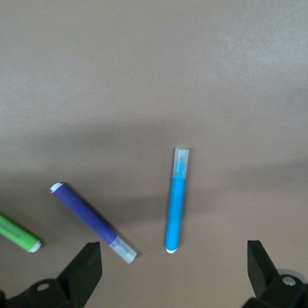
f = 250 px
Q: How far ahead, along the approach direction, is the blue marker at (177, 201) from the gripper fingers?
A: Roughly 12.9 centimetres ahead of the tips.
